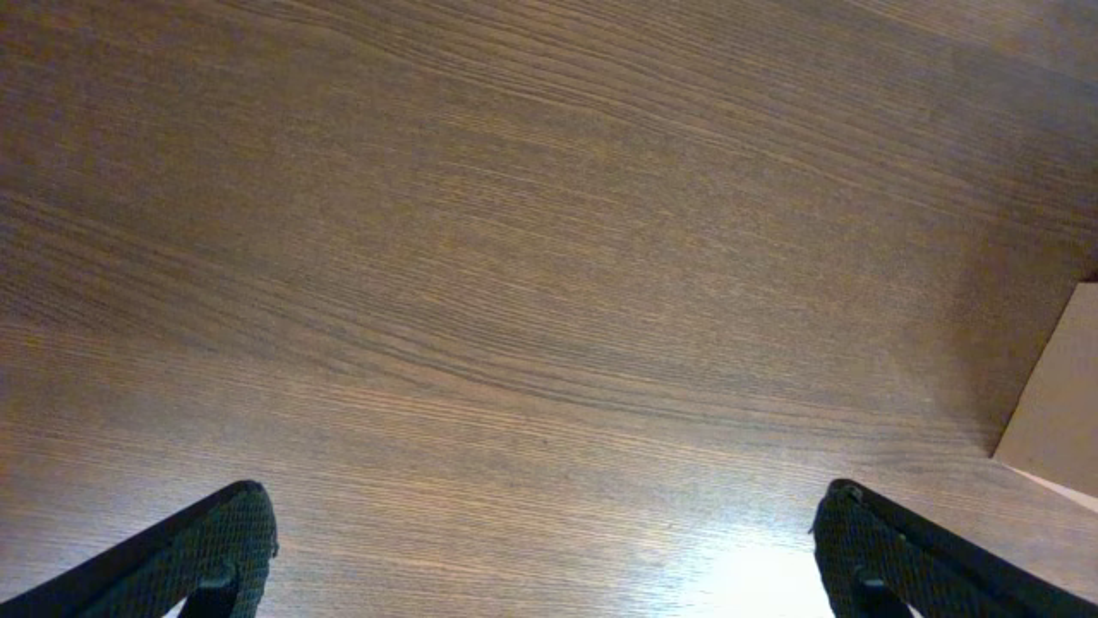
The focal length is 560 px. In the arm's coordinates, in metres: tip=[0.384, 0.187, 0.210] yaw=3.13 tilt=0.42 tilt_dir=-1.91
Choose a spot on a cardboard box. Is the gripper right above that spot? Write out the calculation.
Cardboard box: at (1050, 438)
Where the gripper would land: (493, 348)
Error right in the image ≈ 0.357 m
Error up in the image ≈ -0.060 m
Image right, in the arm's axes = (cos(yaw), sin(yaw)) = (cos(3.13), sin(3.13)) = (-1.000, 0.012)
Image up, in the arm's axes = (-sin(yaw), cos(yaw)) = (-0.012, -1.000)
Move = error right × image right + error up × image up = 0.357 × (-1.000, 0.012) + (-0.060) × (-0.012, -1.000) = (-0.356, 0.064) m
New position = tip + move = (0.384, 0.187) + (-0.356, 0.064) = (0.028, 0.251) m
Length of the move = √((-0.356)² + 0.064²) = 0.362 m
Lined up (within 0.02 m)? 0.362 ≥ 0.02, so no
